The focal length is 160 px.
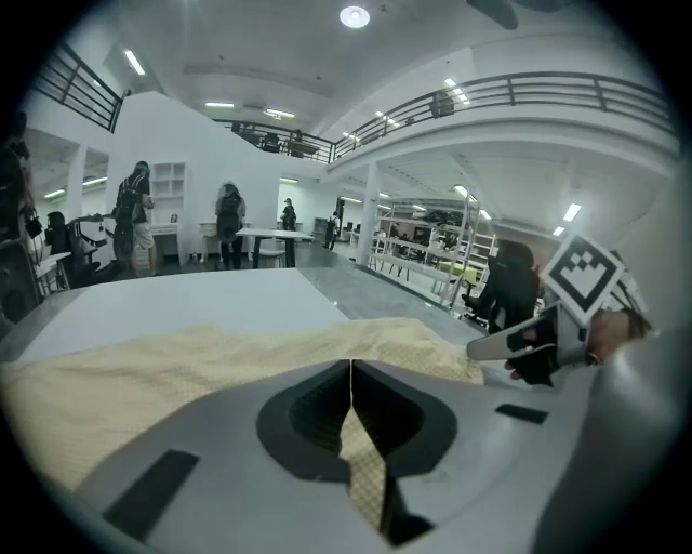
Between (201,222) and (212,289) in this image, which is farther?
(201,222)

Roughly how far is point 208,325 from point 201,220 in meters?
3.674

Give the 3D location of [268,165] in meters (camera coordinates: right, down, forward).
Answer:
(-1.736, -2.437, 2.896)

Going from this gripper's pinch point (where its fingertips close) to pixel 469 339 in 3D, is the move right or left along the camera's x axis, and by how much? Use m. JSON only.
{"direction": "right", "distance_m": 0.251}

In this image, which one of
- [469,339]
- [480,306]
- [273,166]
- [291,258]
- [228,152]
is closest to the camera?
[469,339]

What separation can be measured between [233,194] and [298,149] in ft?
11.752

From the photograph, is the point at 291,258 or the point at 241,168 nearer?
the point at 291,258

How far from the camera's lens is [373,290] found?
46.8 centimetres

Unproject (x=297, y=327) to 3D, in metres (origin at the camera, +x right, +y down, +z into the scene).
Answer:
(-0.089, 0.085, 0.268)

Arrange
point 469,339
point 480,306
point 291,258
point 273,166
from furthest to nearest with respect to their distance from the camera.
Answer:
point 273,166 → point 480,306 → point 291,258 → point 469,339

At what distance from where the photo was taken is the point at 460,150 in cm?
183.2

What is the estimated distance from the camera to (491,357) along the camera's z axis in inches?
5.37

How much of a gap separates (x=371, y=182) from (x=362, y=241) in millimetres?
1320

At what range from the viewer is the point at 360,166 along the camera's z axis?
11.242 ft

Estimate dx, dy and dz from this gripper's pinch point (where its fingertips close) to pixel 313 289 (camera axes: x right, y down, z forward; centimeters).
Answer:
(-10.2, -2.4, 30.6)

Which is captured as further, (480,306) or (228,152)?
(228,152)

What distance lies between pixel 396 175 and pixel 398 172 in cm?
11.9

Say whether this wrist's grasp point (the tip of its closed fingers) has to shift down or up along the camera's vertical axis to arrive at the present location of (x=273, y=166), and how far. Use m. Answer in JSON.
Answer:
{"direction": "up", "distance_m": 2.491}

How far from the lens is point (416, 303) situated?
42.7cm

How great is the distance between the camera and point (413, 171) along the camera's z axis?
360.1 cm

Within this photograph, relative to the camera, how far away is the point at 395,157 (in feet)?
8.670

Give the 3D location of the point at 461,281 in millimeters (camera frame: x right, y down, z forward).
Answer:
(1928, 67, 2502)

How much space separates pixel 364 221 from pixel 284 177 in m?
3.473

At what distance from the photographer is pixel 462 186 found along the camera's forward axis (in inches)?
117.72

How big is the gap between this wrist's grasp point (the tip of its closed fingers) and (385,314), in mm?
254

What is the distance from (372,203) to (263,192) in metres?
2.366

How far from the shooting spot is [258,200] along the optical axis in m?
3.036
